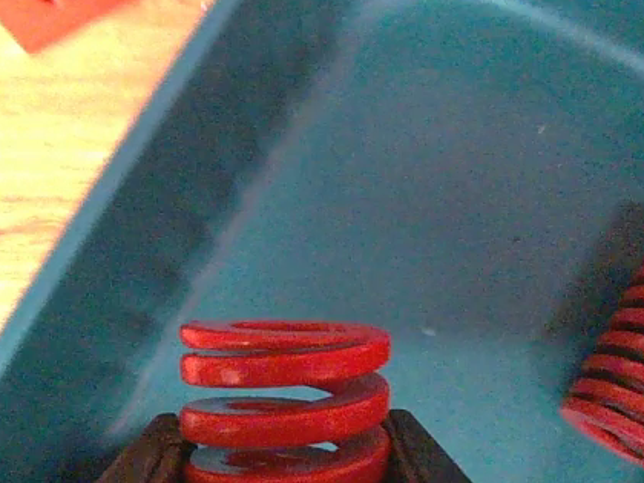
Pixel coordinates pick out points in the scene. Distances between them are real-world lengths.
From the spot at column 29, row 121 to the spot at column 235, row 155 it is 8.1 centimetres.
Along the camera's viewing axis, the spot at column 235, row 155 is 17.0 centimetres out.
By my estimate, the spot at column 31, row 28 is 18.9 centimetres from the camera.
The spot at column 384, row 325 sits 18.0 centimetres from the camera.
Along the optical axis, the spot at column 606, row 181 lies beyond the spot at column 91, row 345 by 4.7 centimetres.
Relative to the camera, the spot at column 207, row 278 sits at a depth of 17.9 centimetres.
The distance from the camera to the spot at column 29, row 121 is 19.6 centimetres.
